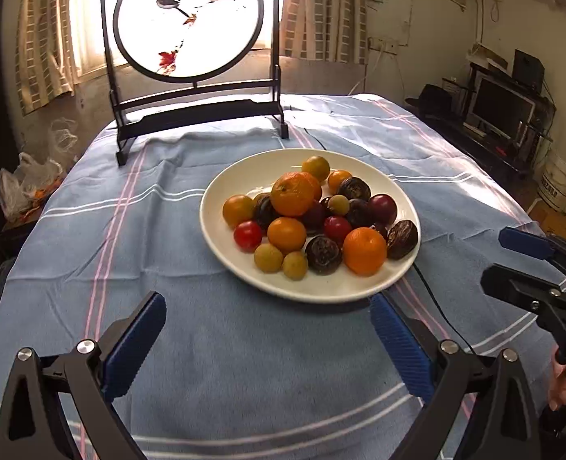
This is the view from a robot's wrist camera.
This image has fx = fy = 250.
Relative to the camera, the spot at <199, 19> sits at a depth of 337 mm.
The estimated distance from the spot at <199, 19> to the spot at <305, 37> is 692 mm.
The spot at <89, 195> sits 326 mm from the camera.
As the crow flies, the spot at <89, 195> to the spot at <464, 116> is 1898 mm.
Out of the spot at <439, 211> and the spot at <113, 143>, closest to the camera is the spot at <439, 211>.
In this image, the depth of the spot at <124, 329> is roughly 74 mm.
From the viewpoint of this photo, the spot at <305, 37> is 835 mm away.
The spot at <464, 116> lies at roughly 1216 mm from the camera.
